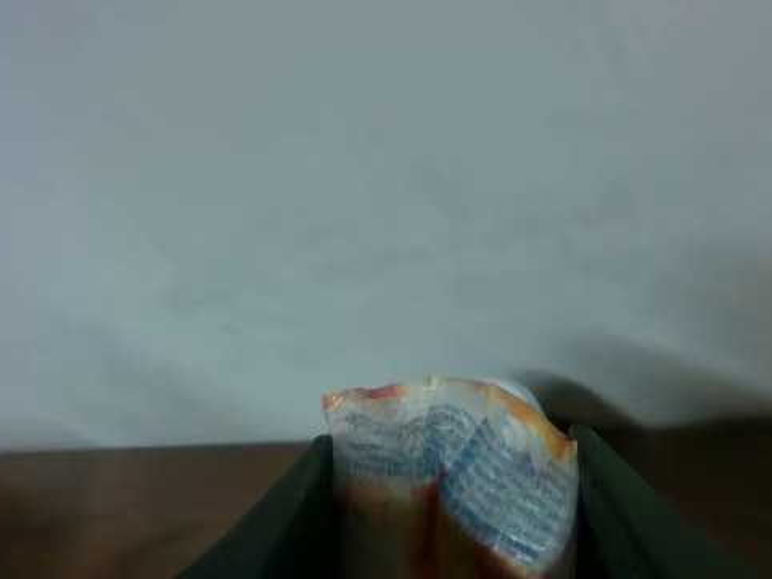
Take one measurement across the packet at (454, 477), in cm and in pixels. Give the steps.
Real size ≈ 3.6 cm
Edges: (335, 477), (576, 477)
Size in the image = 576 - 335 = 241 px
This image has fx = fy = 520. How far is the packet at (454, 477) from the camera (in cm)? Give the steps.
Depth = focal length · real size / size in the image = 520 · 3.6 / 241 = 7.8 cm
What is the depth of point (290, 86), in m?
0.203
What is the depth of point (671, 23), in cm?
15.6
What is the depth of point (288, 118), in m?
0.213
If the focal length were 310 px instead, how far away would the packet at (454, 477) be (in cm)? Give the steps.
Depth = focal length · real size / size in the image = 310 · 3.6 / 241 = 4.6 cm
